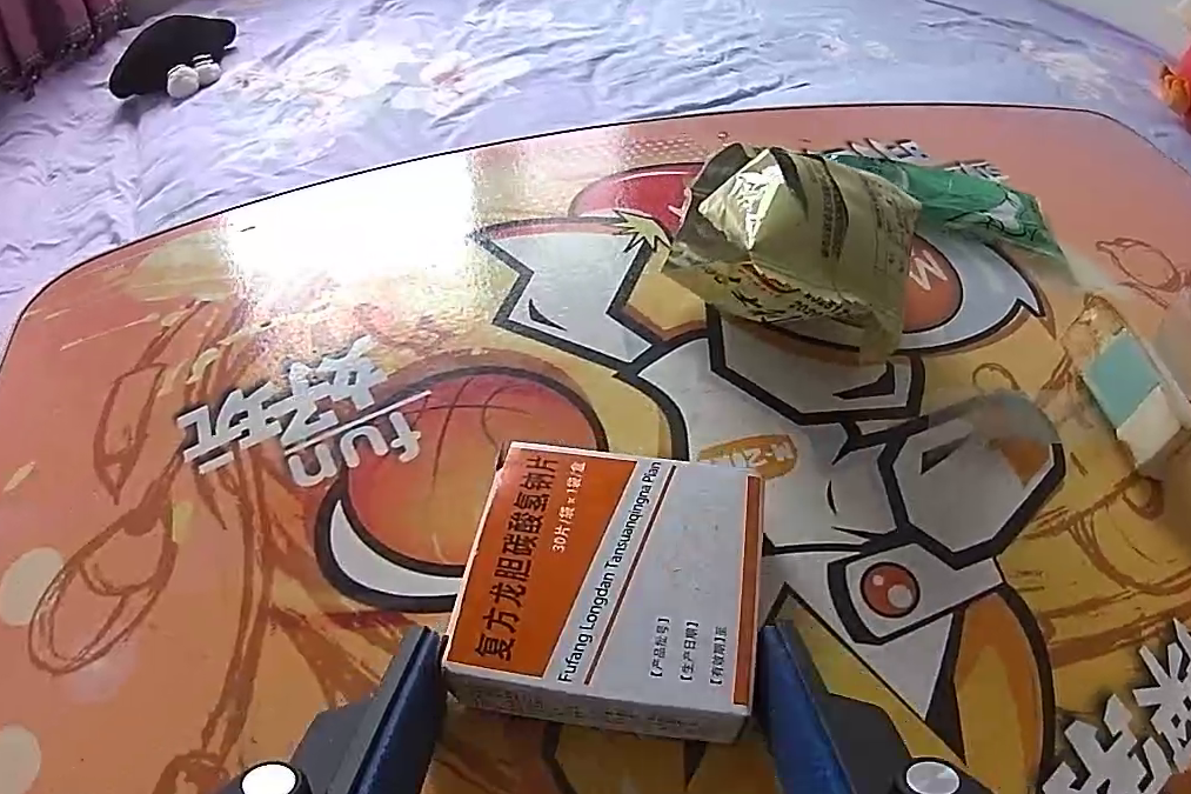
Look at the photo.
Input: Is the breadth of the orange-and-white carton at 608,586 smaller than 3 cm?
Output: No.
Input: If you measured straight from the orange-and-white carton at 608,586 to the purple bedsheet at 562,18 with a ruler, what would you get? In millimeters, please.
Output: 1090 mm.
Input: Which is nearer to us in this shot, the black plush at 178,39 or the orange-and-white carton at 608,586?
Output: The orange-and-white carton.
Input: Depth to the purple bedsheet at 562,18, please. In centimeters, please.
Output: 95.6 cm.
